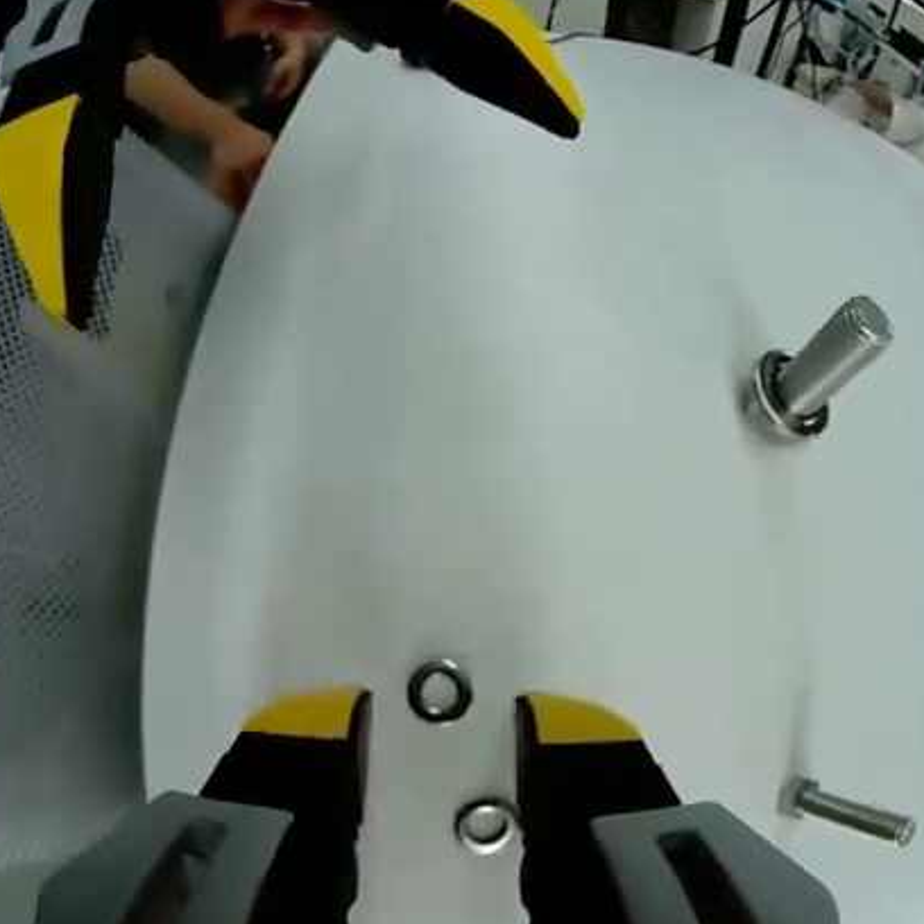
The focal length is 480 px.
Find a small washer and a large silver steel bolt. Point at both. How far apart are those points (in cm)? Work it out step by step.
Small washer: pixel (447, 676), depth ≈ 13.4 cm
Large silver steel bolt: pixel (791, 388), depth ≈ 12.6 cm
Difference across the image ≈ 14.8 cm
Depth difference = 13.4 − 12.6 = 0.8 cm
Distance = √(difference across the image² + depth difference²) = √(14.8² + 0.8²) = 14.8 cm
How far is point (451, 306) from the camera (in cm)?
17.4
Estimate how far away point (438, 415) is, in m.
0.160
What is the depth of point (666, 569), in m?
0.137
